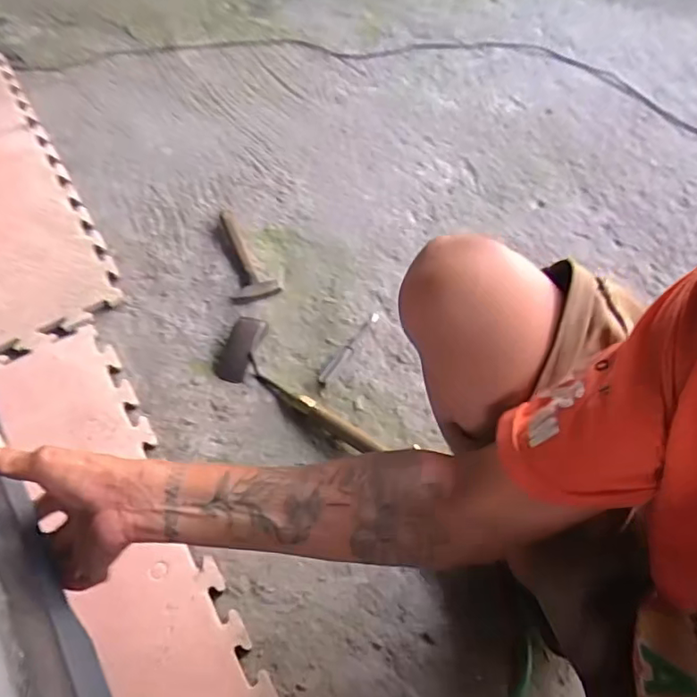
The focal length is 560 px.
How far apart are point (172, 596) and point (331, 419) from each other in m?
0.315

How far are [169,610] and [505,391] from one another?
1.773 ft

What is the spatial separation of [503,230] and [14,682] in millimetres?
1018

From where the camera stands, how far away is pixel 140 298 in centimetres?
102.4

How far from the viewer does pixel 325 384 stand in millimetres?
901

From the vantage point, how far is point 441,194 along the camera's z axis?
1137 mm

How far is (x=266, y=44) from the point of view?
1.499 m

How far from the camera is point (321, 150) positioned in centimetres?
121.0

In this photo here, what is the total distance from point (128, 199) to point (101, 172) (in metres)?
0.095

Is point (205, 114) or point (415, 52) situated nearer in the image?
point (205, 114)

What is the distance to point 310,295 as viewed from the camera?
3.312 feet

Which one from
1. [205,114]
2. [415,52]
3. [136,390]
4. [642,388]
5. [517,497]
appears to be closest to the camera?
[642,388]

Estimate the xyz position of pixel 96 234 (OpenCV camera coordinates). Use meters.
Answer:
(-0.485, -0.220, 1.083)

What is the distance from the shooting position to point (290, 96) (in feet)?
4.437

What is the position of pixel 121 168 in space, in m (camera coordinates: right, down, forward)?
(-0.487, -0.385, 1.202)

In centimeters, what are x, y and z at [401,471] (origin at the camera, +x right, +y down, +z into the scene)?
(3.9, 8.9, 40.9)

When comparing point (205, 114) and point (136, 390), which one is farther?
point (205, 114)

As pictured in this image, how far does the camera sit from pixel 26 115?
129.8 centimetres

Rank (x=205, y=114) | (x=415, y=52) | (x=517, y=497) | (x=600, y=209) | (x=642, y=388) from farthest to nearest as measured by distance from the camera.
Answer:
(x=415, y=52) → (x=205, y=114) → (x=600, y=209) → (x=517, y=497) → (x=642, y=388)

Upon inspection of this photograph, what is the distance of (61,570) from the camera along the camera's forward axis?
46.2 centimetres

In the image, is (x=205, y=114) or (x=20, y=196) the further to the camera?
(x=205, y=114)

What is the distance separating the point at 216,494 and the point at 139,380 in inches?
22.05

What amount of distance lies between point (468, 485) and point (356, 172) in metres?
0.909
